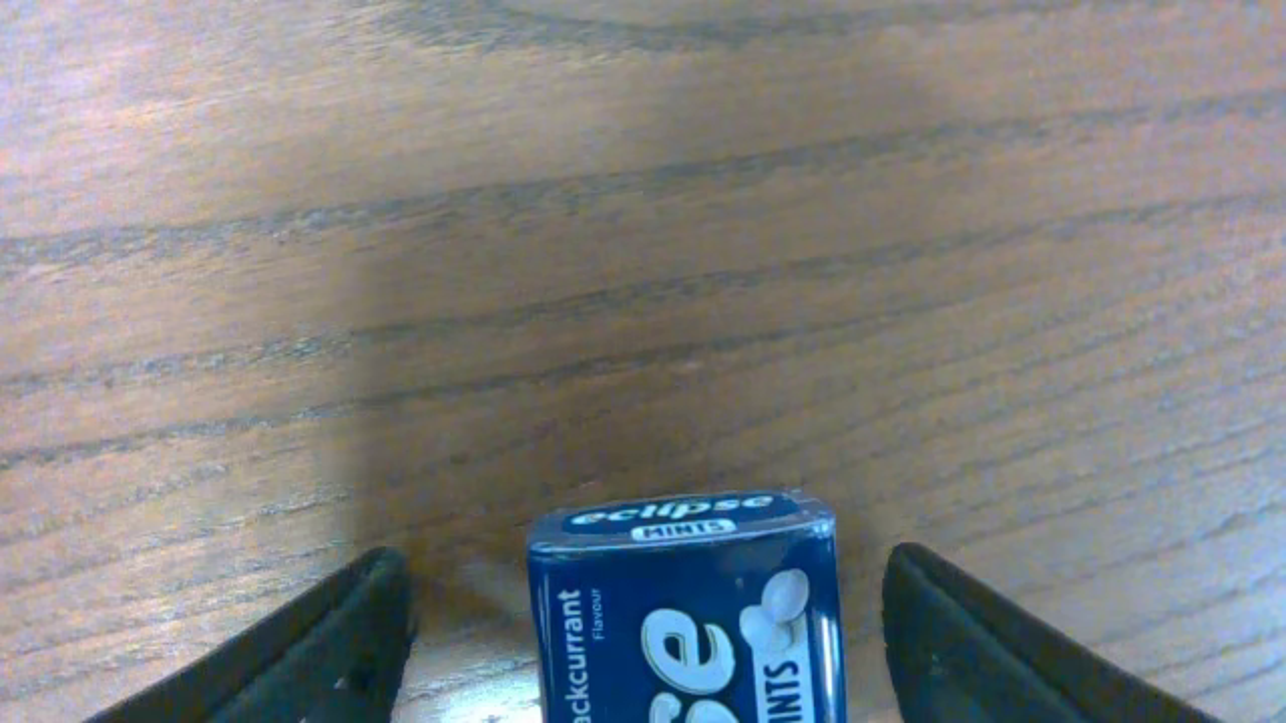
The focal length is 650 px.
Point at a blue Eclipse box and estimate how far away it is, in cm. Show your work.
Position in the image: (686, 589)
Edges: (533, 607), (838, 607)
Apparent size = 838 - 533 = 305 px
Actual size ≈ 3.7 cm
Depth = focal length × actual size / apparent size = 650 × 3.7 / 305 = 7.9 cm
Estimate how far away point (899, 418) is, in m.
0.103
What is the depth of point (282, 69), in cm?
10.2
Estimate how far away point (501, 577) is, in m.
0.101
